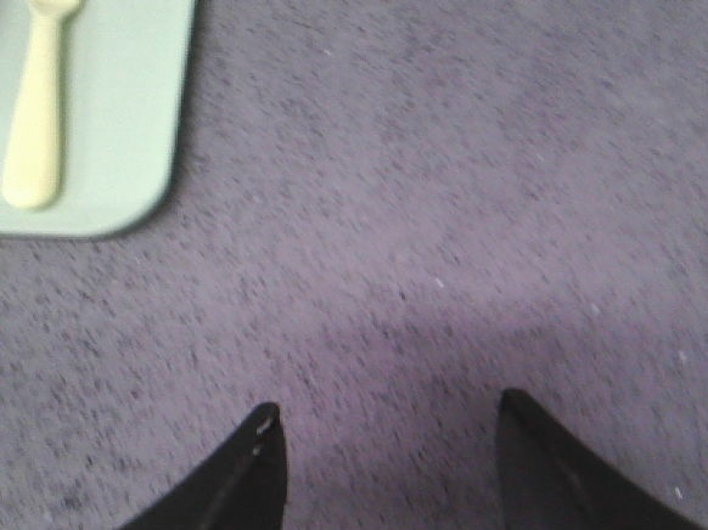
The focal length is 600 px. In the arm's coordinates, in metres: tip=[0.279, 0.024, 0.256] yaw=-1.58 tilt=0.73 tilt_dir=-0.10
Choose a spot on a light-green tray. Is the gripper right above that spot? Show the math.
Light-green tray: at (128, 45)
Spot straight below the gripper: (374, 479)
Gap right in the image ≈ -0.122 m
Gap up in the image ≈ 0.210 m
Image right, in the arm's axes = (cos(yaw), sin(yaw)) = (cos(-1.58), sin(-1.58)) = (-0.009, -1.000)
Image up, in the arm's axes = (-sin(yaw), cos(yaw)) = (1.000, -0.009)
Move = gap right × image right + gap up × image up = -0.122 × (-0.009, -1.000) + 0.210 × (1.000, -0.009) = (0.211, 0.120) m
Target = tip + move = (0.279, 0.024) + (0.211, 0.120) = (0.490, 0.144) m
Length of the move = √(0.211² + 0.120²) = 0.243 m
Lined up (within 0.02 m)? 0.243 ≥ 0.02, so no
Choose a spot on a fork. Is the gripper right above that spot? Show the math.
Fork: at (33, 157)
Spot straight below the gripper: (374, 479)
Gap right in the image ≈ -0.155 m
Gap up in the image ≈ 0.143 m
Image right, in the arm's axes = (cos(yaw), sin(yaw)) = (cos(-1.58), sin(-1.58)) = (-0.009, -1.000)
Image up, in the arm's axes = (-sin(yaw), cos(yaw)) = (1.000, -0.009)
Move = gap right × image right + gap up × image up = -0.155 × (-0.009, -1.000) + 0.143 × (1.000, -0.009) = (0.144, 0.154) m
Target = tip + move = (0.279, 0.024) + (0.144, 0.154) = (0.423, 0.178) m
Length of the move = √(0.144² + 0.154²) = 0.211 m
Lined up (within 0.02 m)? 0.211 ≥ 0.02, so no
